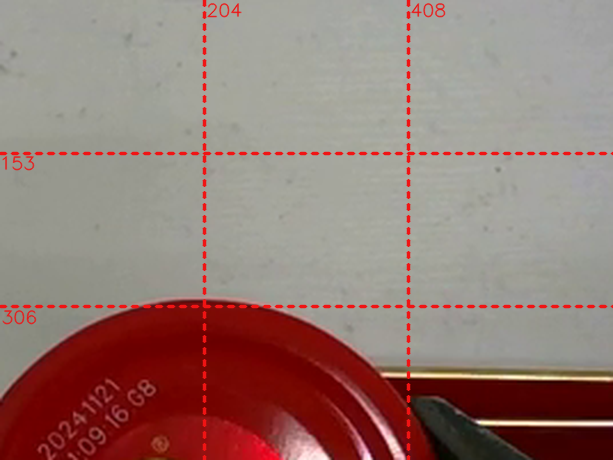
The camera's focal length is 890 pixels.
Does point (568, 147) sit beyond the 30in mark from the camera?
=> no
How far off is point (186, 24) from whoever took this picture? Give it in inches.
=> Roughly 13in.
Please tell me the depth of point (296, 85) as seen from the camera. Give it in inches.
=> About 12in from the camera.
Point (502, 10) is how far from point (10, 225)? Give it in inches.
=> roughly 8in
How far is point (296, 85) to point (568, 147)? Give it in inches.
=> Just about 4in.
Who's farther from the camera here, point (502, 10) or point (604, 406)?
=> That's point (502, 10).
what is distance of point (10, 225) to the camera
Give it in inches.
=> Roughly 11in from the viewpoint.
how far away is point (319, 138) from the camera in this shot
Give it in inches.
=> That's 12in.
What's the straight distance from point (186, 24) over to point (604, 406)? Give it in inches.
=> Just about 7in.
